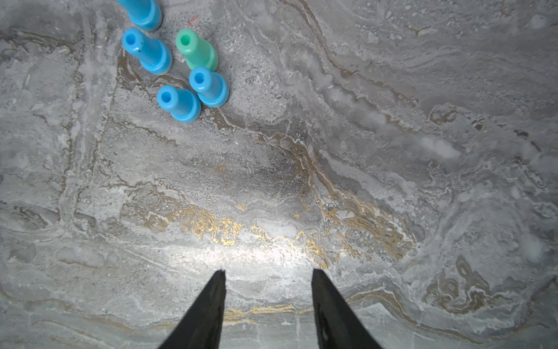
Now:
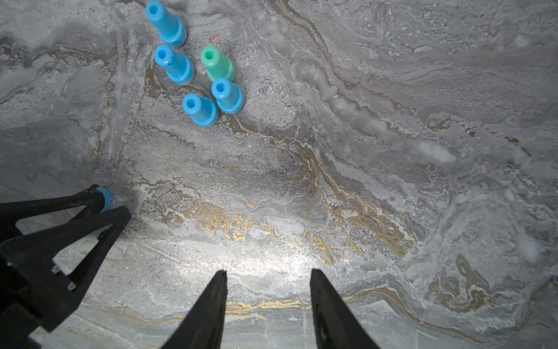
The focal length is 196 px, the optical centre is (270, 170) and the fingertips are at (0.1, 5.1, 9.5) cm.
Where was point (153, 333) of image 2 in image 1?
[141, 340]
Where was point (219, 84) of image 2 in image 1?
[198, 74]
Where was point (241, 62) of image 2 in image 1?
[225, 48]
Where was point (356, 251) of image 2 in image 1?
[351, 254]
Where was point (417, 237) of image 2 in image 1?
[416, 238]
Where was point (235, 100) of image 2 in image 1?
[218, 92]
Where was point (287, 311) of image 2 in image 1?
[279, 315]
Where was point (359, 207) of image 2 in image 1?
[356, 208]
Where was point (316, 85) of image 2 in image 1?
[309, 74]
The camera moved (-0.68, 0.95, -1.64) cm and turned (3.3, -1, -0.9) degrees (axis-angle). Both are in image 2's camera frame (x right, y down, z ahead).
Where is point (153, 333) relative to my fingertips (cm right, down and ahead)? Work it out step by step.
In image 1: (141, 340)
Lens distortion: small
With the camera's turn undone = (141, 340) rotated by (-3.3, 1, 0.9) degrees = (136, 356)
Shift in y = 356 - 333 = 23 px
Pixels from centre = 356 - 170 = 186 px
Depth = (focal length * move down - pixels from centre * move ahead) / shift = (196 * 0.95 - 186 * (-1.64)) / 23 = (186.2 - (-305.04)) / 23 = 491.24 / 23 = 21.4 cm
Right of the camera ≈ -12.8 cm
Down from the camera ≈ 16.7 cm
From the fingertips = (right, down, depth) - fingertips = (-12.8, 16.7, 21.4) - (0.1, 5.1, 9.5) = (-12.9, 11.6, 11.9) cm
Is that point where the fingertips would close? no
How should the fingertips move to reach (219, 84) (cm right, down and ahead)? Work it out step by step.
In image 1: (198, 74)
Lens distortion: small
With the camera's turn undone = (198, 74) rotated by (-3.3, 1, 0.9) degrees = (205, 87)
Shift in x = 205 - 219 = -14 px
Pixels from centre = 205 - 270 = -65 px
Depth = (focal length * move right - pixels from centre * move ahead) / shift = (196 * (-0.68) - (-65) * (-1.64)) / (-14) = (-133.28 - 106.6) / (-14) = -239.88 / (-14) = 17.1 cm
Right of the camera ≈ -4.5 cm
Down from the camera ≈ -7.0 cm
From the fingertips = (right, down, depth) - fingertips = (-4.5, -7.0, 17.1) - (0.1, 5.1, 9.5) = (-4.6, -12.1, 7.6) cm
Is that point where the fingertips would close? no
